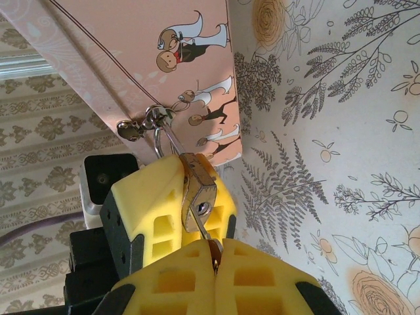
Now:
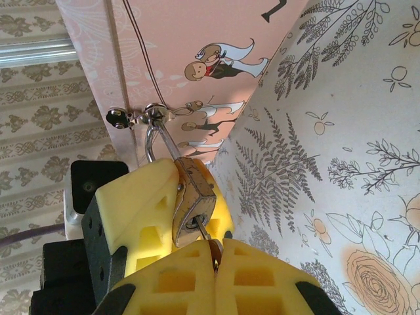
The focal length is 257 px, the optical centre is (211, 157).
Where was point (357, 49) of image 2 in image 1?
[362, 90]
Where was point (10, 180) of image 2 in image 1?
[13, 190]
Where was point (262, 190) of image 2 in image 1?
[268, 207]
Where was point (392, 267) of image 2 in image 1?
[396, 289]
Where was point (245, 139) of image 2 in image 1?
[251, 157]
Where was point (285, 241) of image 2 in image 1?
[291, 257]
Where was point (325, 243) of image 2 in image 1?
[331, 262]
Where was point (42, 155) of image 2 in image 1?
[46, 165]
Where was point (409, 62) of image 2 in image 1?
[409, 108]
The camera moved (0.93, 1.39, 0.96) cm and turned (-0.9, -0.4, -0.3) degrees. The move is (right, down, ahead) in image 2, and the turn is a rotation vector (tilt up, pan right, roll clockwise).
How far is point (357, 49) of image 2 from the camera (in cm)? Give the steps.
In image 1: (362, 90)
Lens distortion: small
With the camera's turn undone = (362, 90) rotated by (0.9, 0.4, 0.3) degrees = (365, 86)
Shift in y = 86 - 49 = 37 px
Pixels from centre = 86 - 157 = -71 px
Depth = (focal length * move down - pixels from centre * move ahead) / shift = (257 * 1.39 - (-71) * 0.96) / 37 = (357.23 - (-68.16)) / 37 = 425.39 / 37 = 11.5 cm
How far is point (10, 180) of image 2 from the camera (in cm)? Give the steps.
In image 1: (13, 190)
Lens distortion: small
With the camera's turn undone = (13, 190) rotated by (0.9, 0.4, 0.3) degrees = (16, 185)
Shift in x = 16 - 10 = 6 px, too small to triangulate
Depth by eye ~ 61.7 cm
